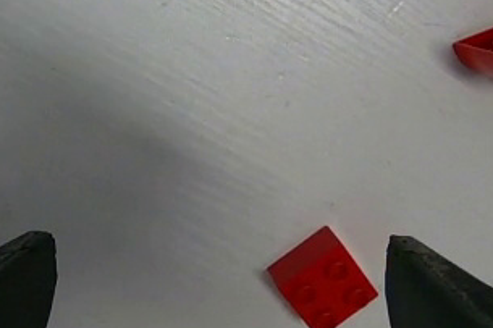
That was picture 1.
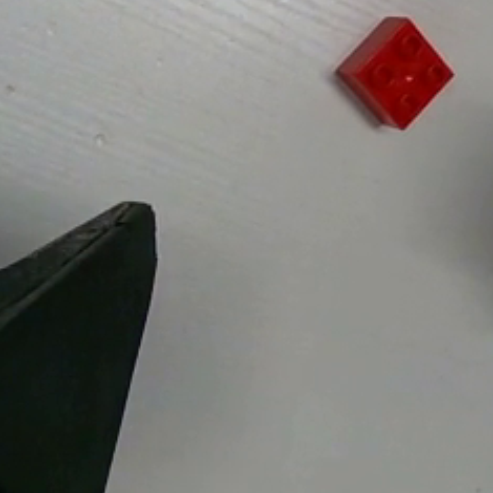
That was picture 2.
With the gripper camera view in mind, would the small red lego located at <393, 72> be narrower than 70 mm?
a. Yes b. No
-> a.
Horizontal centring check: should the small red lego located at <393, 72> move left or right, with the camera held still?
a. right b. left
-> b.
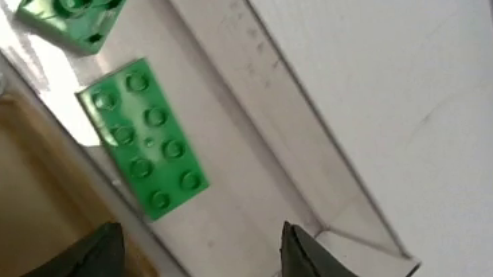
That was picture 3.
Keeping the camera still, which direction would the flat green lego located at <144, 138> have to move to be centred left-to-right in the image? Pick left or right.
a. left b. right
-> b.
